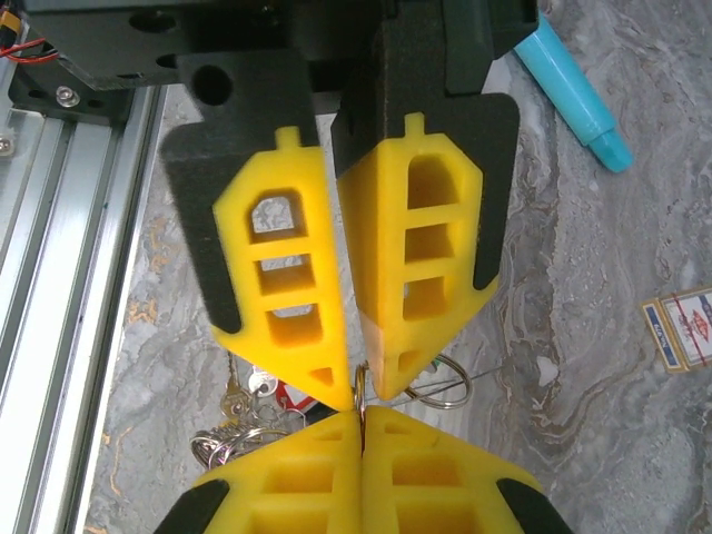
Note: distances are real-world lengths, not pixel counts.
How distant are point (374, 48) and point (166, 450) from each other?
24.8 cm

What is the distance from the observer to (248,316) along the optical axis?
0.082 meters

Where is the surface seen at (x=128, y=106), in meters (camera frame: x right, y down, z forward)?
(-0.160, -0.113, 0.301)

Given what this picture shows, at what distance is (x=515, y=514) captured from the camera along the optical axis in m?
0.055

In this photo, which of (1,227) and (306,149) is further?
(1,227)

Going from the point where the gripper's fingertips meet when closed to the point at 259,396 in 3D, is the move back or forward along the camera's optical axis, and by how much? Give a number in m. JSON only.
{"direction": "forward", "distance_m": 0.172}

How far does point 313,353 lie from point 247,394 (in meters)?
0.195

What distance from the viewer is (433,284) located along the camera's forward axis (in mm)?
93

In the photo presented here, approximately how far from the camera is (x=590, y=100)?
0.376 metres

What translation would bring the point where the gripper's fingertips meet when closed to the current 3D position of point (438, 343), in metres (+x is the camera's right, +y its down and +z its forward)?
(0.017, -0.019, 0.002)

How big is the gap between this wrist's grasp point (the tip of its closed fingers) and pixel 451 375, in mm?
220

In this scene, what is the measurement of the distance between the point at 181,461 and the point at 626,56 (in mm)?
554

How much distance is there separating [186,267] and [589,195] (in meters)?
0.338

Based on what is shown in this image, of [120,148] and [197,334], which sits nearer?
[197,334]

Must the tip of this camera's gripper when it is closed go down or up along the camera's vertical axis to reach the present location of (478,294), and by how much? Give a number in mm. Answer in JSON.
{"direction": "up", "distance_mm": 30}

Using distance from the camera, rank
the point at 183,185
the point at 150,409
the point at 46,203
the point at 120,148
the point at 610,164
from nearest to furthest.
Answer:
the point at 183,185, the point at 150,409, the point at 46,203, the point at 120,148, the point at 610,164

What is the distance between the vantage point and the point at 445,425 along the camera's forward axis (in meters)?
0.288

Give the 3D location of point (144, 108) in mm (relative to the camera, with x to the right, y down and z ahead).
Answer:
(-153, -114, 310)

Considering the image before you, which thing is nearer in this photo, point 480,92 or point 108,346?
point 480,92

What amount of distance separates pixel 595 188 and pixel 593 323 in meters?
0.126

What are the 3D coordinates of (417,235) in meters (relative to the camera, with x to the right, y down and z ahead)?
(0.012, -0.007, 0.088)

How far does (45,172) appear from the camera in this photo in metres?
0.277

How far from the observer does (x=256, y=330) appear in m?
0.083

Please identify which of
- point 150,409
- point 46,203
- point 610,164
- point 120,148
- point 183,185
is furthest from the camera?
point 610,164

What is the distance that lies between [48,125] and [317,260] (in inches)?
11.91

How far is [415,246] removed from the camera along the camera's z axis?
8.8 centimetres

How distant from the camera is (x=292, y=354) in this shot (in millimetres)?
87
